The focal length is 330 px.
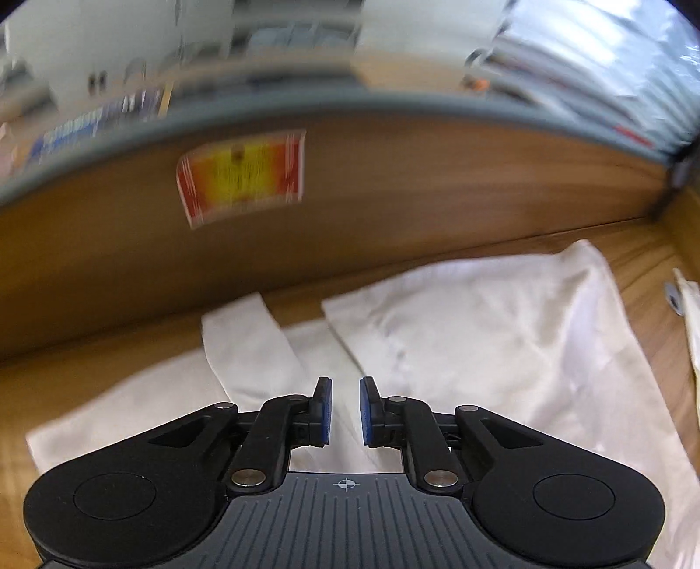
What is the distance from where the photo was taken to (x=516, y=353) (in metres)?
0.207

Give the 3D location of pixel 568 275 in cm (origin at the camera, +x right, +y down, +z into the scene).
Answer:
(20.4, -2.4, 25.5)

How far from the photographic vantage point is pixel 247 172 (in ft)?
0.481

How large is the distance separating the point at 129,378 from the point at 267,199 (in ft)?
0.451

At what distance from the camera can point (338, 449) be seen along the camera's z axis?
0.533 ft

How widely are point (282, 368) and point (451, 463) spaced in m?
0.136

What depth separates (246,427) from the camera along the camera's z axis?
0.272ft

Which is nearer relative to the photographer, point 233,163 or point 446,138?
point 233,163

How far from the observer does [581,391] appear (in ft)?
0.644

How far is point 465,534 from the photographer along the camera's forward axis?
1.63 inches

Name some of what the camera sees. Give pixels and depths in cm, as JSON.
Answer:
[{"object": "collar", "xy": [245, 342], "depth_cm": 19.1}, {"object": "wooden back panel", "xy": [437, 197], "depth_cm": 20.9}, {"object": "red-and-yellow sticker", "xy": [243, 177], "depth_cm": 14.7}]

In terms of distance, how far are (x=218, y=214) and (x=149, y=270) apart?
5.6 cm

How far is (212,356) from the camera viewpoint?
0.602 ft

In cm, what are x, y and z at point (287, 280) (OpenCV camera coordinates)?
(-4.1, -1.4, 21.9)

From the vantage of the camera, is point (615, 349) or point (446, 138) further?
point (615, 349)

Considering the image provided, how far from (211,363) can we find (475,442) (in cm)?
15.7

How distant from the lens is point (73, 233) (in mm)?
123

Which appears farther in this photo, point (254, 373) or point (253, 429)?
point (254, 373)
